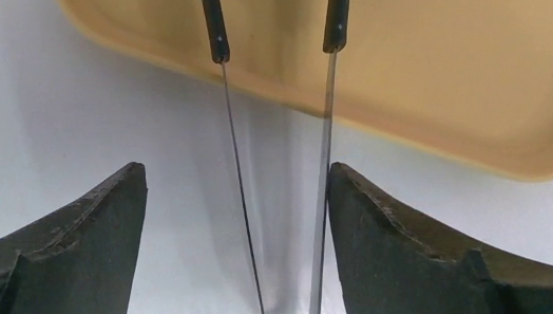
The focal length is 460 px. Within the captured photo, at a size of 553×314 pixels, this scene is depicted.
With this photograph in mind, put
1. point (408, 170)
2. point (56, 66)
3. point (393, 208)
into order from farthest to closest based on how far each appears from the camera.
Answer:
1. point (408, 170)
2. point (56, 66)
3. point (393, 208)

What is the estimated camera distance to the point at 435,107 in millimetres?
187

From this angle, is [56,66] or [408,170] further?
[408,170]

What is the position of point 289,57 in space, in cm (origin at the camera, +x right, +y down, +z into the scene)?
(0.5, -3.9, 17.8)

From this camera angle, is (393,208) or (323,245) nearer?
(393,208)

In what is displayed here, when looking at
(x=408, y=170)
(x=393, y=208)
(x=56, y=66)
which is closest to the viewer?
(x=393, y=208)

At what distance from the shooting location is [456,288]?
6.6cm

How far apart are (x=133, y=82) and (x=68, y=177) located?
0.043 meters

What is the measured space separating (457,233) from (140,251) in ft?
0.387

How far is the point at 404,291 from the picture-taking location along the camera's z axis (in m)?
0.085

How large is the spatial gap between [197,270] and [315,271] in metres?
0.045

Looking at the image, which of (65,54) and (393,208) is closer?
(393,208)

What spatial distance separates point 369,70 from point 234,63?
0.177ft

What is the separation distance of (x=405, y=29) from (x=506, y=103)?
5.1 cm

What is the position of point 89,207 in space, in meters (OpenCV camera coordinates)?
(-0.042, 0.011, 0.099)

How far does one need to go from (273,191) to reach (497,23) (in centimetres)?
11.6

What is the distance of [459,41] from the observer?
0.619 feet

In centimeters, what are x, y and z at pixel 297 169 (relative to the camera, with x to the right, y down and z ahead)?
(0.8, 0.5, 18.1)

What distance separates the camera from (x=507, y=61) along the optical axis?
0.629ft

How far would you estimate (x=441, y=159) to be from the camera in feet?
0.623

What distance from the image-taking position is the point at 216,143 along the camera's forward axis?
0.176 meters

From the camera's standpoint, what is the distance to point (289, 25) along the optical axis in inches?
7.01

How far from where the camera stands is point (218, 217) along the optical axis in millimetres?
177
